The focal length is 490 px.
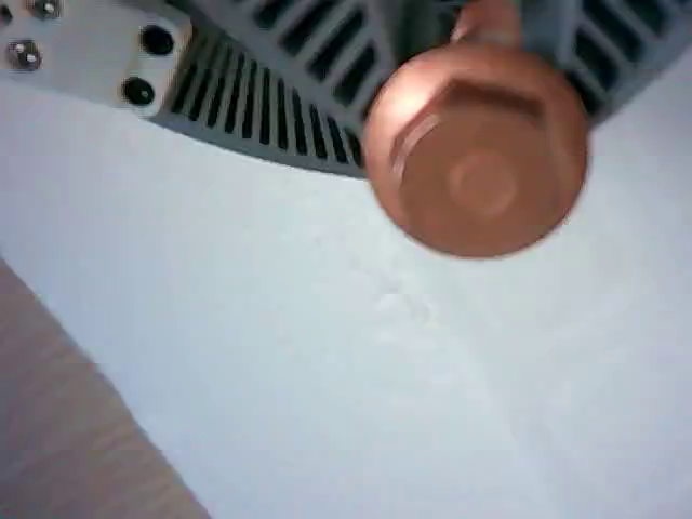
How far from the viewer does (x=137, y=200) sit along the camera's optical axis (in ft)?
1.016

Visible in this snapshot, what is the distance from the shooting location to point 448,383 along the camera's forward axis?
313mm

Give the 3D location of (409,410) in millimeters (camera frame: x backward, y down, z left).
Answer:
(-305, 97, -46)

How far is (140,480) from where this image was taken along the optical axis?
0.890 ft

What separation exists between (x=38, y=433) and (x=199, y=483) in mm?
91

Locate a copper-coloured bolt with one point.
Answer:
(476, 151)

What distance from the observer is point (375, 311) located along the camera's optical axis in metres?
0.317

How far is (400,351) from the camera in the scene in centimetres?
31.3

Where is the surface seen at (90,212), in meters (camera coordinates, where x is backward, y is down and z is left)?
(-0.303, -0.025, 0.150)

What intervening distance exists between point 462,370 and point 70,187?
0.888ft

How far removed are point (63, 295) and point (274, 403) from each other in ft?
0.454

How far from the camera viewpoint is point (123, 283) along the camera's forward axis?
0.971 ft

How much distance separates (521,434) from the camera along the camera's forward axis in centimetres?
31.2

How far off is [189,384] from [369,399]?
10.8 cm

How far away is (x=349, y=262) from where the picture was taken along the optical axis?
323mm
